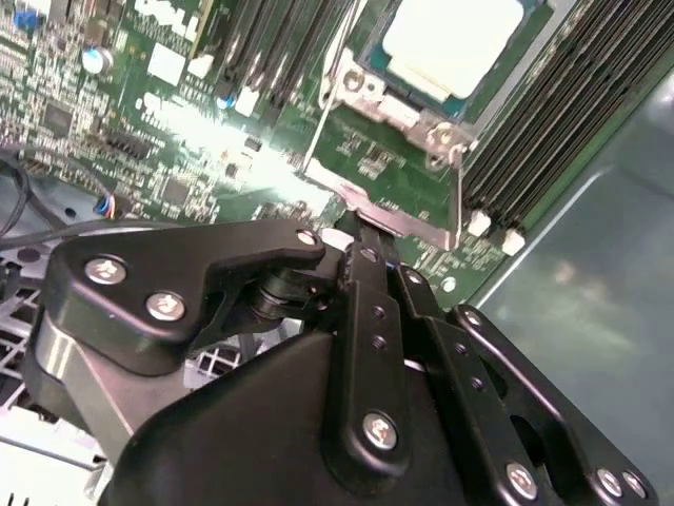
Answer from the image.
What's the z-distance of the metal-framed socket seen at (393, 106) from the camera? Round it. Measured from the camera, the metal-framed socket seen at (393, 106) is 18 cm away.
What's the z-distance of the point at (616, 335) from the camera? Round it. Measured from the camera, the point at (616, 335) is 22 cm away.
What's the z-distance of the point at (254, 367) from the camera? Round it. Measured from the camera, the point at (254, 367) is 7 cm away.
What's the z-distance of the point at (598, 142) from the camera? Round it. Measured from the camera, the point at (598, 142) is 19 cm away.
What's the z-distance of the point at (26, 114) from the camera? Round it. Measured from the camera, the point at (26, 114) is 19 cm away.
